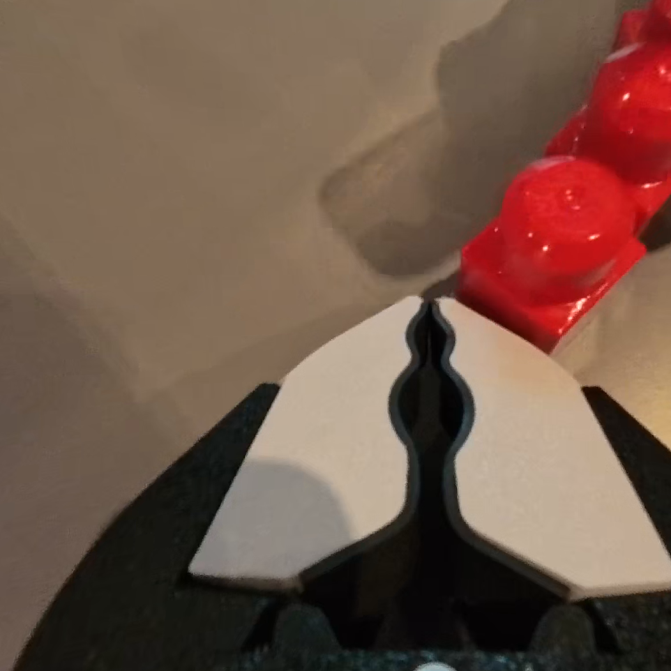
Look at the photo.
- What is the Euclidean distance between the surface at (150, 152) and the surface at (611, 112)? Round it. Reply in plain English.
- The straight-line distance between the surface at (150, 152) and the surface at (611, 112) is 0.15 metres.
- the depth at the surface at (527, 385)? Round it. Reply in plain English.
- In this image, the depth of the surface at (527, 385) is roughly 0.09 metres.
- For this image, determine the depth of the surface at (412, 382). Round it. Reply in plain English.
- From the lens, the surface at (412, 382) is about 0.10 metres away.
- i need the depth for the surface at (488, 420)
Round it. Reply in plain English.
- Relative to the camera, the surface at (488, 420) sits at a depth of 0.08 metres.
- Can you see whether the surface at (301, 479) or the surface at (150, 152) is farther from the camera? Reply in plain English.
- Seen from the camera, of the surface at (301, 479) and the surface at (150, 152) the further one is the surface at (150, 152).
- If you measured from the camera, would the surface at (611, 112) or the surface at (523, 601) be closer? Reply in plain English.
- Between the surface at (611, 112) and the surface at (523, 601), the one that comes first in depth is the surface at (523, 601).
